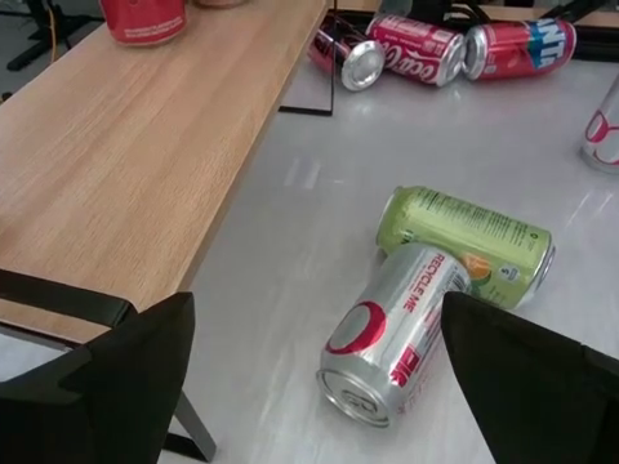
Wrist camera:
Panning a tight window horizontally from the Coca-Cola can near (x=388, y=333) toward the green can near (x=502, y=246): is that a pan to the left or right?
Answer: right
To help someone find the green can near (x=502, y=246), should I tell them to look right of the Coca-Cola can near (x=388, y=333) in the image?
Answer: yes
